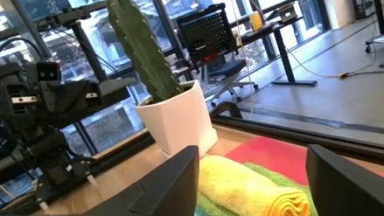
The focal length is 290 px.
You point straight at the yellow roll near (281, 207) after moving 4 cm to the right and 11 cm down.
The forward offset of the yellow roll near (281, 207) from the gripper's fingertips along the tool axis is 11 cm.
